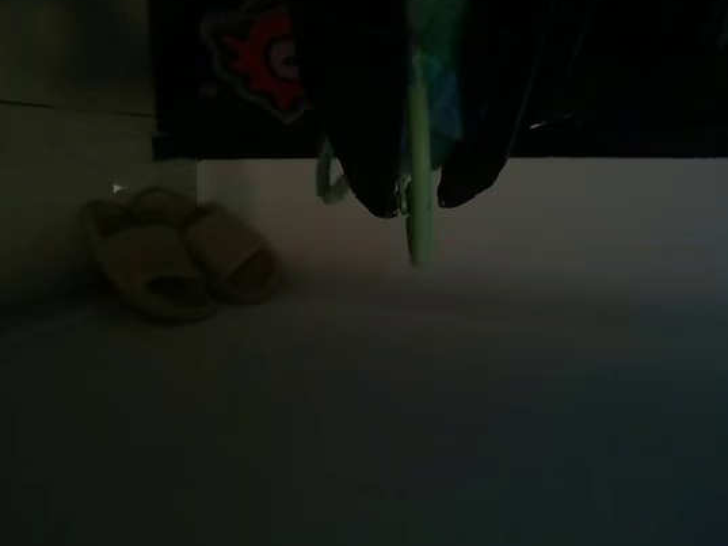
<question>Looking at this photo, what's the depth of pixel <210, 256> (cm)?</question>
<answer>80.0 cm.</answer>
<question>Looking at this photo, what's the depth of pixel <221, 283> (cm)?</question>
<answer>80.0 cm.</answer>
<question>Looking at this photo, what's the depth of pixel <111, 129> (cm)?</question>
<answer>85.5 cm.</answer>
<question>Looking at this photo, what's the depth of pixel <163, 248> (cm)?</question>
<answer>76.3 cm.</answer>
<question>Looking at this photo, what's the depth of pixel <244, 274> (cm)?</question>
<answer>82.0 cm.</answer>
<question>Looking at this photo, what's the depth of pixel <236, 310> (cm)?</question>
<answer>76.2 cm.</answer>
